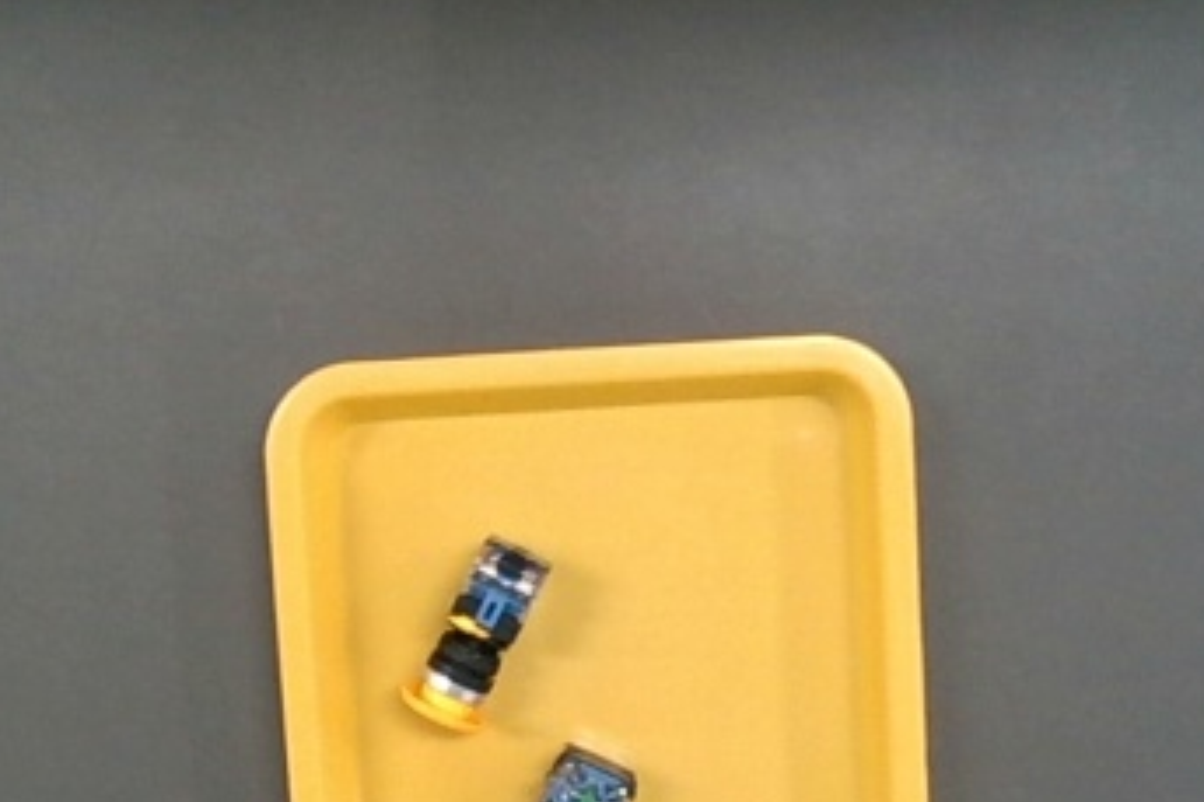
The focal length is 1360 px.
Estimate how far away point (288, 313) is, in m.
0.59
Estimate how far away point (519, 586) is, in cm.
56.3
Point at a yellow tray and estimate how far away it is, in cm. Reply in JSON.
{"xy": [715, 492], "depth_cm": 58.6}
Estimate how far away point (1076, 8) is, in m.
0.57
